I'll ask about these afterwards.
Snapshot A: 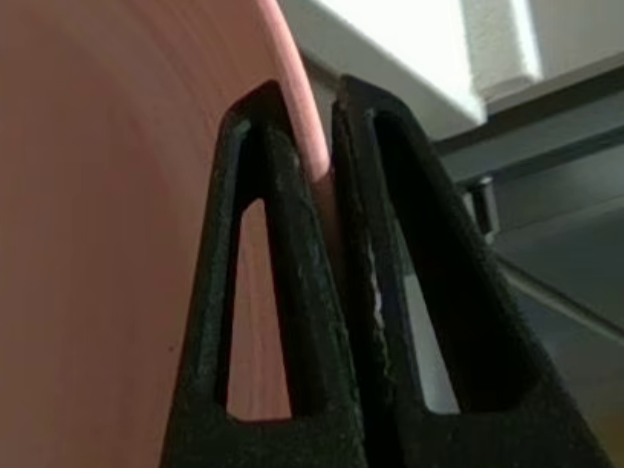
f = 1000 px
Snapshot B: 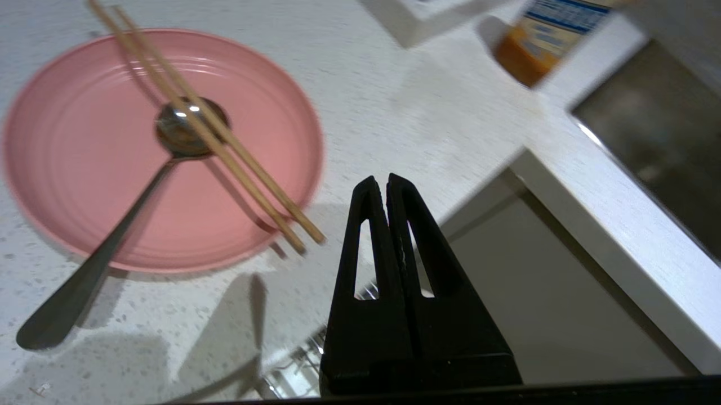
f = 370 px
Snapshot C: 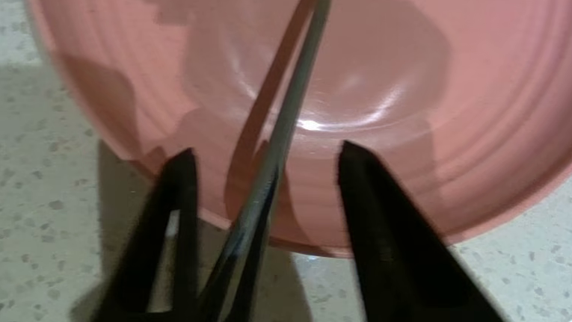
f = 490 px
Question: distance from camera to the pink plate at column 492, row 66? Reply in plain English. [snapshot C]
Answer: The pink plate at column 492, row 66 appears at a camera distance of 7.1 in.

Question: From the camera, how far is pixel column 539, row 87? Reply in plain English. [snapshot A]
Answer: From where the picture was taken, pixel column 539, row 87 is about 26.8 in away.

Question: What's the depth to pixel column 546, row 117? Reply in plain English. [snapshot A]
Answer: By my estimate, pixel column 546, row 117 is 27.3 in from the camera.

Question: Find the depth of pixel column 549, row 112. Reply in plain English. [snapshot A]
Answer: Along the camera's viewing axis, pixel column 549, row 112 is 27.3 in out.

